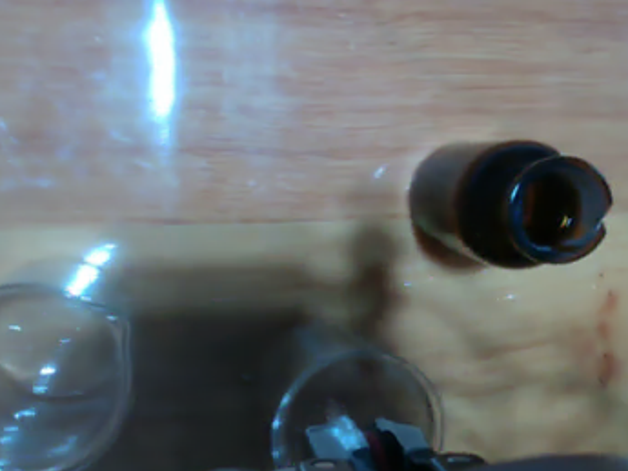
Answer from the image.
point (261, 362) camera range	0.421 m
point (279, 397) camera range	0.424 m
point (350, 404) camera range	0.430 m
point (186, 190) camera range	0.407 m
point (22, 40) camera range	0.386 m
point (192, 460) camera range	0.418 m
